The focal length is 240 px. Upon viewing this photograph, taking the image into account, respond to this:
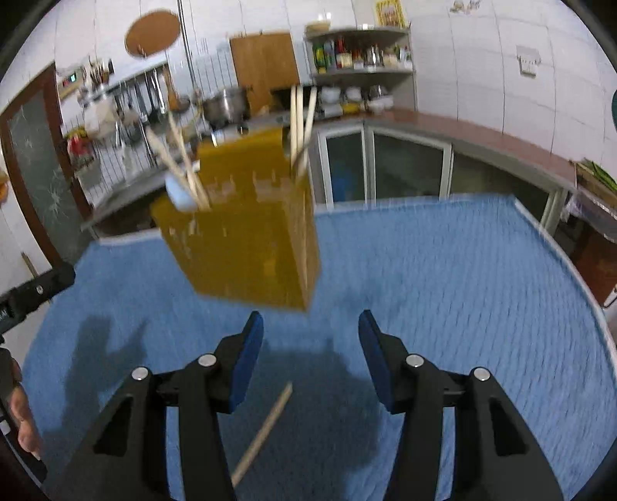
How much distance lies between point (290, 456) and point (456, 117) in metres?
1.706

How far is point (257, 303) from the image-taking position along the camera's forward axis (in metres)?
0.248

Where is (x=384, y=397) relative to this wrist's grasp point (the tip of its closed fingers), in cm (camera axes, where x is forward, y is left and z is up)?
(-6.0, -2.5, -1.4)

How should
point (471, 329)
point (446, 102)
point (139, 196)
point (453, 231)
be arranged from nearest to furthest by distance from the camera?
point (471, 329) → point (453, 231) → point (139, 196) → point (446, 102)

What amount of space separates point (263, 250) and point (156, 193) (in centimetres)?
98.9

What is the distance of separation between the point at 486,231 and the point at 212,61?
1.621m

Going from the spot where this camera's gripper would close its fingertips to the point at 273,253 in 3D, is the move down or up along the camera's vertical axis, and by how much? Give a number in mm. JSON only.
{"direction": "up", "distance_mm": 36}

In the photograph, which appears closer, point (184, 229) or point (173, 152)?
point (184, 229)

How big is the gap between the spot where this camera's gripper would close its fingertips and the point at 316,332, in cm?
10.1

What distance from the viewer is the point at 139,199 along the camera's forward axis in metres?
0.853

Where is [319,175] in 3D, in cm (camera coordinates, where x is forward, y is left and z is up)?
(123.3, -5.8, 41.8)

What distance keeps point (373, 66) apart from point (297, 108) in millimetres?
1513

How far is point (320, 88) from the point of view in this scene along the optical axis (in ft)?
3.639

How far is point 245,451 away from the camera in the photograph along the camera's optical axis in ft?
0.443

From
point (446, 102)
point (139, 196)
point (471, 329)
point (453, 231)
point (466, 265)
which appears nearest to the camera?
point (471, 329)

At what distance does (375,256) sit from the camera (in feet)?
0.961

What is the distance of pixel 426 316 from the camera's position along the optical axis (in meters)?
0.213

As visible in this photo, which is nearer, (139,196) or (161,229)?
(161,229)

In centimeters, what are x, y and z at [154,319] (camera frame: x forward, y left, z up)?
(25.3, 20.2, -8.6)

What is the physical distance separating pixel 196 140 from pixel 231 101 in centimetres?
39.1

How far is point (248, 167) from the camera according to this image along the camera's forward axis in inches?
9.02

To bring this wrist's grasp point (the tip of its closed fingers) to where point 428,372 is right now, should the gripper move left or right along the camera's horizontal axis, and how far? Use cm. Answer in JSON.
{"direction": "right", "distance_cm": 4.0}

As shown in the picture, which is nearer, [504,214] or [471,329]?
[471,329]

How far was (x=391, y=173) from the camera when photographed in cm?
120.6

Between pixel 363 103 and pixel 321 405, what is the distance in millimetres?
1700

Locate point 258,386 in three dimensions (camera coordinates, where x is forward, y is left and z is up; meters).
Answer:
(0.183, 0.045, -0.118)

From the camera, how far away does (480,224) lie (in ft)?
1.012
